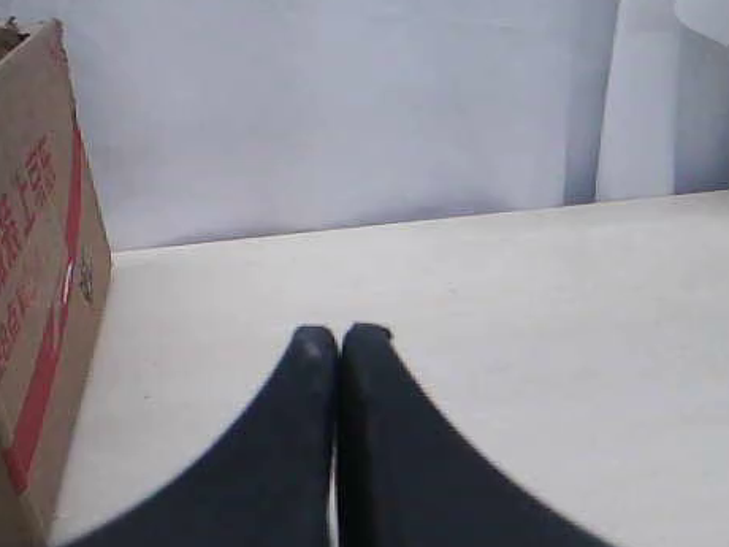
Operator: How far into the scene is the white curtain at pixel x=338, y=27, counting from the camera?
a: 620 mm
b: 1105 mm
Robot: a
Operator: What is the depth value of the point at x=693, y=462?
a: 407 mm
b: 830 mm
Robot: a
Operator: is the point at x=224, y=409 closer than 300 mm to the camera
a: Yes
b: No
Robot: b
